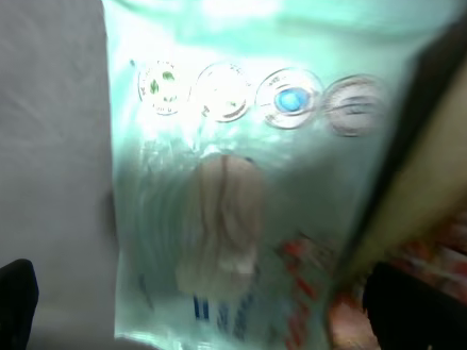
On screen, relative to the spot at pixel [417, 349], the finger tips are higher.
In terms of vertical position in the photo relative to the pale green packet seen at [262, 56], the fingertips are further down.
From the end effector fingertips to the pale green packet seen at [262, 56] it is 6 centimeters.
